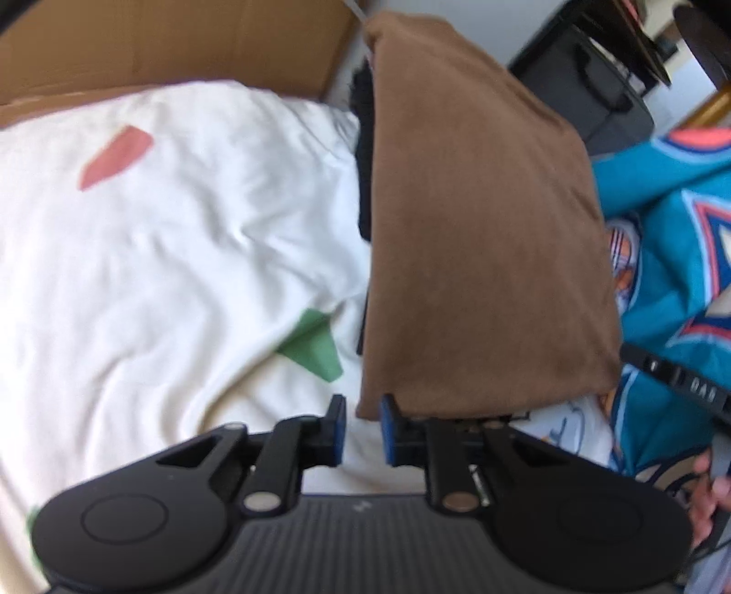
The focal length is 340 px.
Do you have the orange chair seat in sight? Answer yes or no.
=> no
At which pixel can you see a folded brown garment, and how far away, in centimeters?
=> (479, 238), 18 centimetres
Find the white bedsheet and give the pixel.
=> (160, 256)
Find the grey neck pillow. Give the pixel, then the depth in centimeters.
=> I can't answer that: there isn't a grey neck pillow in the photo.
